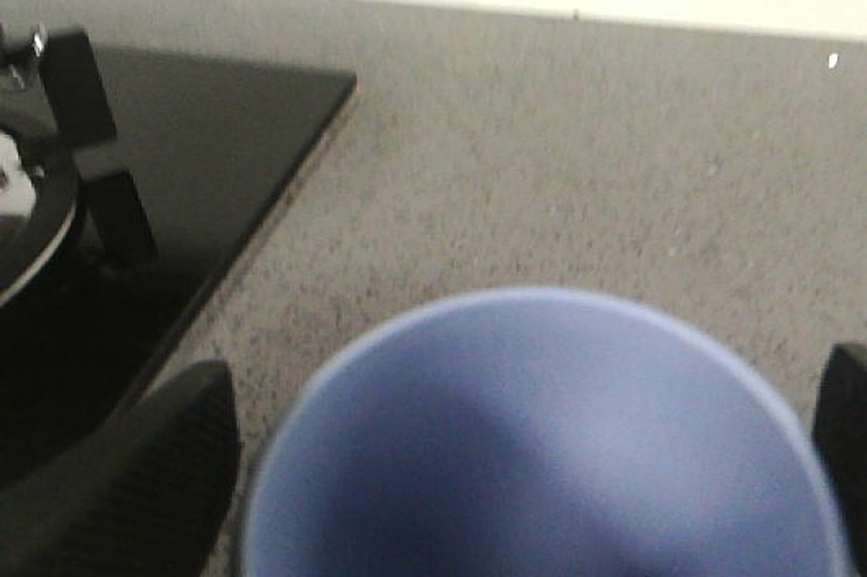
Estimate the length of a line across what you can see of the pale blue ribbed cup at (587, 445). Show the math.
Physical span ≈ 8.1 cm
Edge pixels: (270, 445), (810, 445)
Span in the image = 810 - 270 = 540 px
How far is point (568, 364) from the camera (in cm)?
14.8
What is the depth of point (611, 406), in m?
0.149
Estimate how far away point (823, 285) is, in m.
0.307
